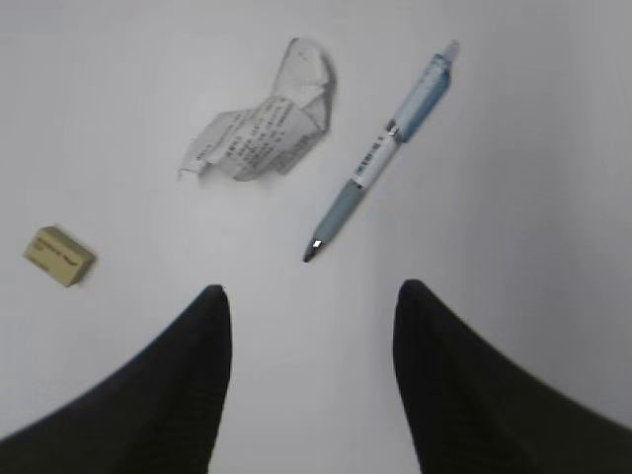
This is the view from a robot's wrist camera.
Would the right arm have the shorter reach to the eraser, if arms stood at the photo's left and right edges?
No
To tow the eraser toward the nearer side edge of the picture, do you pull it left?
Yes
